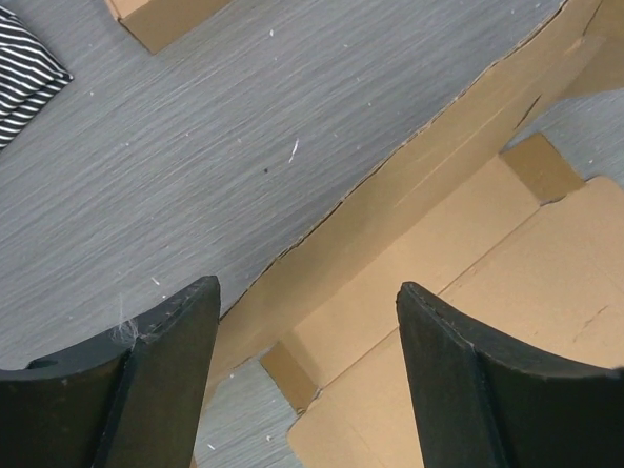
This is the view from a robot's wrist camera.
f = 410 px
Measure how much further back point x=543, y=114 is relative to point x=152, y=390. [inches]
10.7in
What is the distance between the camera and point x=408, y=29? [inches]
15.2in
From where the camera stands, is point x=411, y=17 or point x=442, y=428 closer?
Point x=442, y=428
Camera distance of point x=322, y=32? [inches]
15.7in
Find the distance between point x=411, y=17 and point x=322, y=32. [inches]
3.4in
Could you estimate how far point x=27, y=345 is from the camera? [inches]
16.6in
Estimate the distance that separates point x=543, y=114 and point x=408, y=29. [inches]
5.7in
